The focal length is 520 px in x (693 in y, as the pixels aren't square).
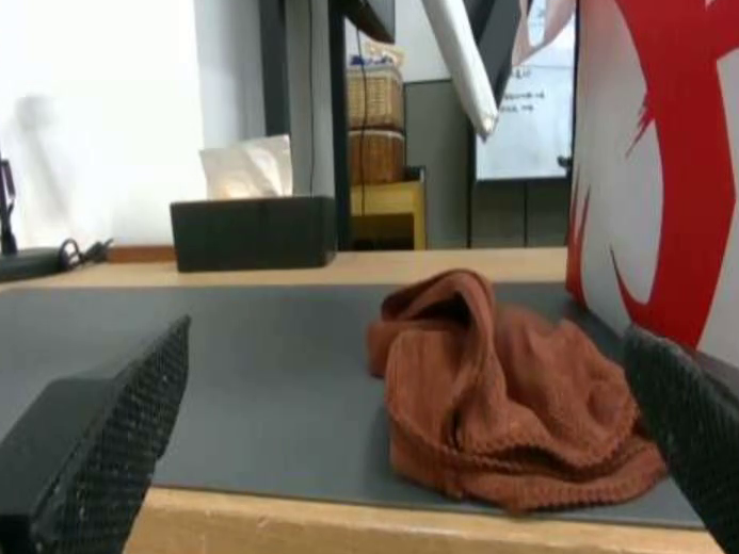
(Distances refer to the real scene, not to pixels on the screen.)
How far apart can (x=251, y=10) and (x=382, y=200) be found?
1297 millimetres

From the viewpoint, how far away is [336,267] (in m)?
0.80

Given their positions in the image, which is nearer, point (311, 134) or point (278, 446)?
point (278, 446)

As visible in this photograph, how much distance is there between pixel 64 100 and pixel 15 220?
224 millimetres

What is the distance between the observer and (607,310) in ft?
1.44

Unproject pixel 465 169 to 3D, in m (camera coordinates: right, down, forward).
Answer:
(0.488, -0.403, 2.675)

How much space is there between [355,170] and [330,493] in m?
2.15

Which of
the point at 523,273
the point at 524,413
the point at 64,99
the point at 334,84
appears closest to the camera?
the point at 524,413

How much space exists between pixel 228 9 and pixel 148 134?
0.25m

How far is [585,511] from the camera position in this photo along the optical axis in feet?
0.77

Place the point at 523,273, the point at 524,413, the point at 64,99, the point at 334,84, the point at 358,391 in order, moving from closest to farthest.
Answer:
the point at 524,413 → the point at 358,391 → the point at 523,273 → the point at 64,99 → the point at 334,84

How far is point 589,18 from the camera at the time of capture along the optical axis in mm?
402

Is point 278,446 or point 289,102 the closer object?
point 278,446

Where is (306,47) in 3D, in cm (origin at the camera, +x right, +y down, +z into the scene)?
(-13.7, -37.6, 115.8)

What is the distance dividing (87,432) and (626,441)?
0.24m

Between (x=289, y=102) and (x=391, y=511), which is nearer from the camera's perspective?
(x=391, y=511)

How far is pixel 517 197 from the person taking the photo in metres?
2.60

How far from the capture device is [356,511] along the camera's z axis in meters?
0.25

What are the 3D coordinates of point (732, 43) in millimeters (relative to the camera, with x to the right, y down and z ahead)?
(177, -85, 261)

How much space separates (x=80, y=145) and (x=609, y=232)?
987 mm

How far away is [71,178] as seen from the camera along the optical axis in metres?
1.03

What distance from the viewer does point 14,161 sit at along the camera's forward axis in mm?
1043

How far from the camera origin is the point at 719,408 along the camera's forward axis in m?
0.09
